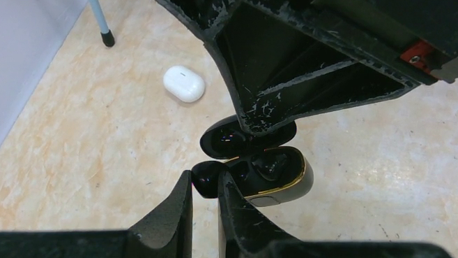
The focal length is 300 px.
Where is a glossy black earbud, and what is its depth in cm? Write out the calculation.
Location: (207, 170)
Edge pixels: (200, 193), (213, 161)
Apparent span = sqrt((213 - 200)^2 + (193 - 161)^2) = 35 px
Real span: about 1.7 cm
Distance from the camera = focal length * real span / apparent span = 300 * 1.7 / 35 = 14.6 cm
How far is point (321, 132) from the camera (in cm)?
31.9
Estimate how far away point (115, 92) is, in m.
0.473
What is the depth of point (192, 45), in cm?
44.3
